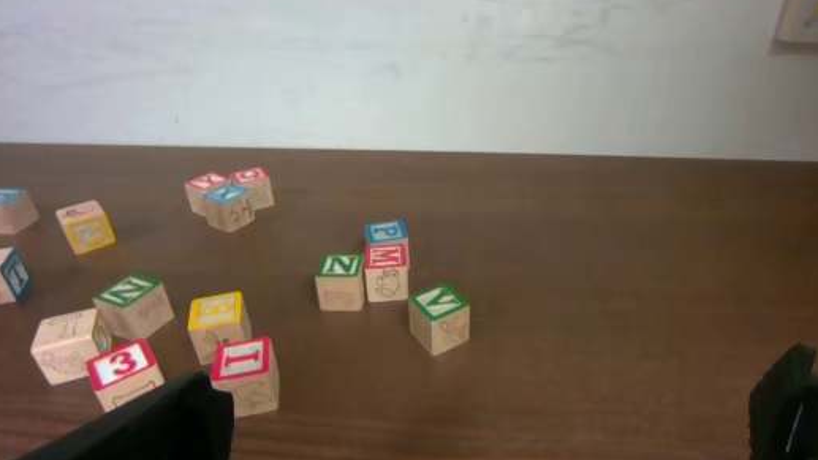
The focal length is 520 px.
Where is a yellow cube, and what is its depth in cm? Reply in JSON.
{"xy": [83, 218], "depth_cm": 42.1}
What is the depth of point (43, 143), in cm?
63.5
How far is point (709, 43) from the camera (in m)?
0.56
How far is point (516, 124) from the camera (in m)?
0.61
